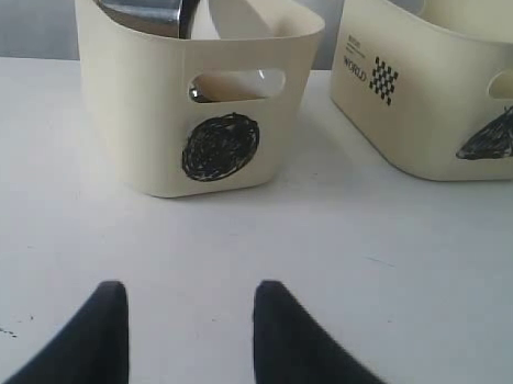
The Euclidean distance from the gripper fingertips to the circle bin at (142, 122) is 30.0 centimetres.
